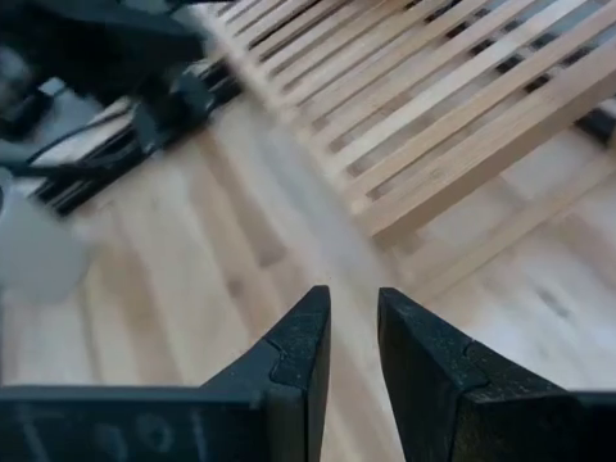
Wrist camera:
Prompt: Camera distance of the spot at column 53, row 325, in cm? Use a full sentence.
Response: The camera sees the spot at column 53, row 325 at a depth of 54.6 centimetres.

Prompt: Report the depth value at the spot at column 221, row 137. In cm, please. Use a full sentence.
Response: The depth of the spot at column 221, row 137 is 60.4 centimetres.

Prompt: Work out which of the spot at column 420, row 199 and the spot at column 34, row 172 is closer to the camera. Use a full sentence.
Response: Looking at the spot at column 420, row 199 and the spot at column 34, row 172, what sits nearer the lens is the spot at column 420, row 199.

